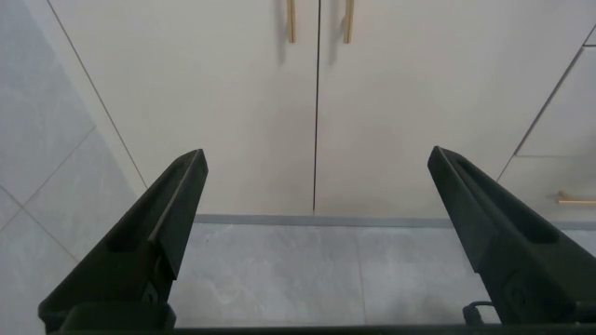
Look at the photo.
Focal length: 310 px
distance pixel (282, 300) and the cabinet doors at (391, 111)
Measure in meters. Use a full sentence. Measured in 3D, the distance from pixel (282, 300) to the cabinet doors at (391, 111) is 0.502 m.
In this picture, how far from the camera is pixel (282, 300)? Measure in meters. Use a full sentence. In this image, the depth of pixel (282, 300) is roughly 0.732 m.
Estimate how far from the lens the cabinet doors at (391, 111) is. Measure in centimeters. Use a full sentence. The estimated depth of the cabinet doors at (391, 111) from the camera is 54.2 cm.
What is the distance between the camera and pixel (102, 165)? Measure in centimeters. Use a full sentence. Pixel (102, 165) has a depth from the camera of 61.4 cm.
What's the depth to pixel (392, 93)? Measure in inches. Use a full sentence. The distance from the camera to pixel (392, 93) is 20.3 in.
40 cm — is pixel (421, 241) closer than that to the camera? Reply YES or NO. NO
